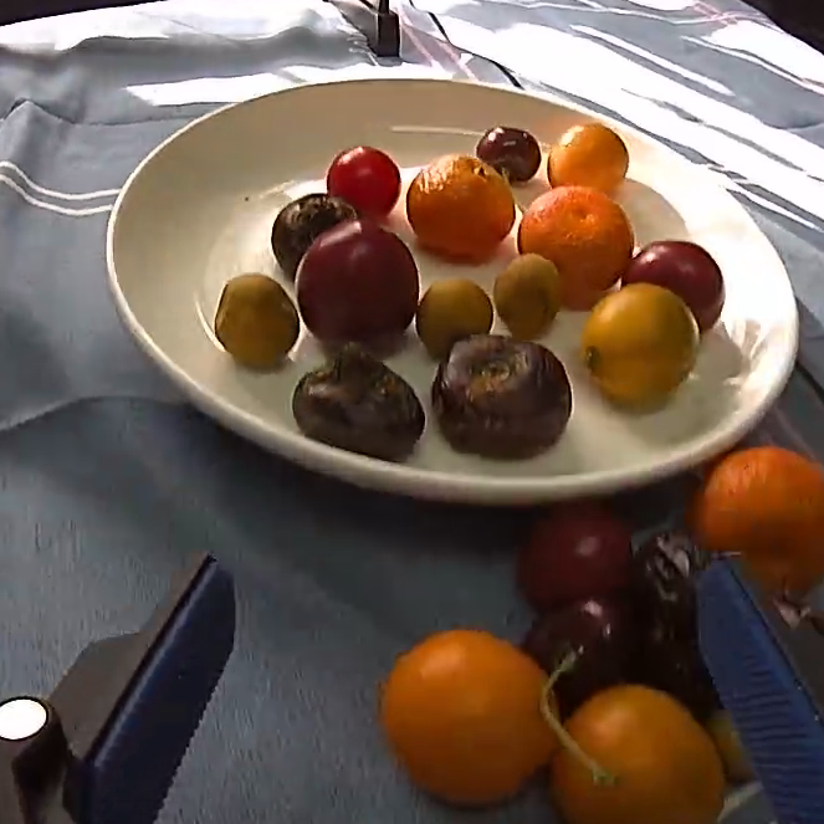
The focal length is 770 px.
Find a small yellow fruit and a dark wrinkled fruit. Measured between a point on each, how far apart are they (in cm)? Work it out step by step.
Small yellow fruit: pixel (641, 338), depth ≈ 23.7 cm
Dark wrinkled fruit: pixel (358, 405), depth ≈ 20.9 cm
Difference across the image ≈ 8.7 cm
Depth difference = 23.7 - 20.9 = 2.8 cm
Distance = √(difference across the image² + depth difference²) = √(8.7² + 2.8²) = 9.1 cm
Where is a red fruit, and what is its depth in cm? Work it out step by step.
Pixel: (358, 277)
Edge pixels: (296, 282), (418, 282)
Apparent size = 418 - 296 = 122 px
Physical size ≈ 3.9 cm
Distance from the camera = focal length · physical size / apparent size = 770 · 3.9 / 122 = 24.6 cm
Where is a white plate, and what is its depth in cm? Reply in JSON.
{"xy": [193, 215], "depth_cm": 28.6}
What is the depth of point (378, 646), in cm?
18.5
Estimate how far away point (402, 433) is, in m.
0.212
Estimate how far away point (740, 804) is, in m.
0.162
